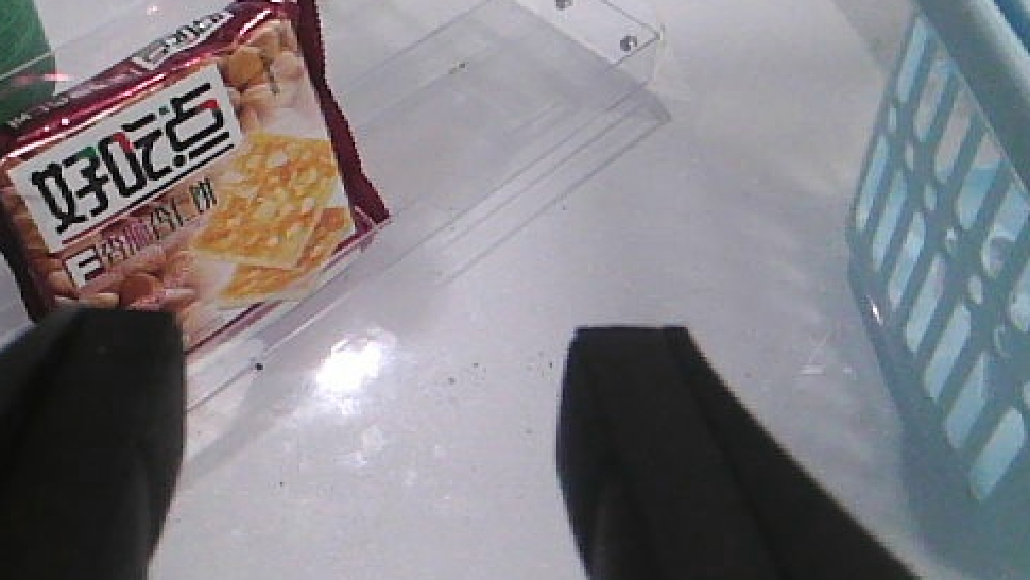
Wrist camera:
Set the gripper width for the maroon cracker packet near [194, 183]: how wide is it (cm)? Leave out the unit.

13.7

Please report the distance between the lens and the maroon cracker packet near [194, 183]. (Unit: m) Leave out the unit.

0.378

